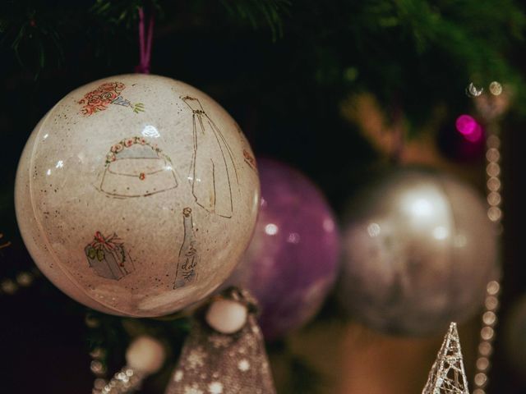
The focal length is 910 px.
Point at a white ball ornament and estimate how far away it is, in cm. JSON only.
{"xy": [136, 195], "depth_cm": 28.6}
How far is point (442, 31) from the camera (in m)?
0.407
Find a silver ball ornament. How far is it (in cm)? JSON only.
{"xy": [416, 253], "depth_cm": 44.2}
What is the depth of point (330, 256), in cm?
41.8
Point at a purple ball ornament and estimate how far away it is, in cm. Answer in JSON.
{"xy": [288, 250], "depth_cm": 40.1}
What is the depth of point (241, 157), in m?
0.312
